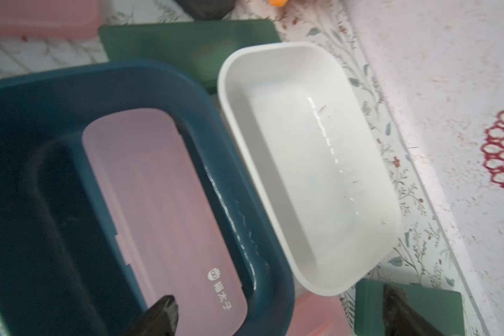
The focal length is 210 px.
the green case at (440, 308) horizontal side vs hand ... right
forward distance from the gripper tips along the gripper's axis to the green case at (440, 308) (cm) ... 15.0
